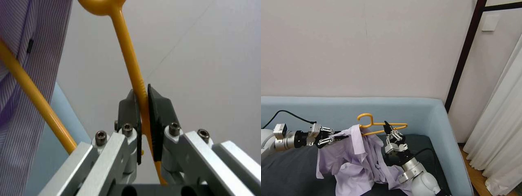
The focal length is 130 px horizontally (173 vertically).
- depth from camera for the spot at x=143, y=111
(Unit: centimetres) No need to be exact. Answer in a sentence.
- From the lens, the spot at x=143, y=111 is about 12 centimeters away.
- Looking at this photo, is the spot at x=136, y=74 or the spot at x=42, y=28 farther from where the picture was taken? Answer in a sentence.
- Checking the spot at x=136, y=74 against the spot at x=42, y=28, the farther from the camera turns out to be the spot at x=42, y=28.
- What depth does the camera see the spot at x=148, y=119 at? (Unit: centimetres) No need to be exact. Answer in a sentence.
- Relative to the camera, the spot at x=148, y=119 sits at a depth of 13 centimeters.
- Distance of the spot at x=138, y=103 from camera < 7.5 centimeters?
- no
- Distance of the spot at x=136, y=74 relative to the spot at x=143, y=111? (Unit: centimetres) No need to be exact. Answer in a sentence.
- The distance from the spot at x=143, y=111 to the spot at x=136, y=74 is 3 centimeters.
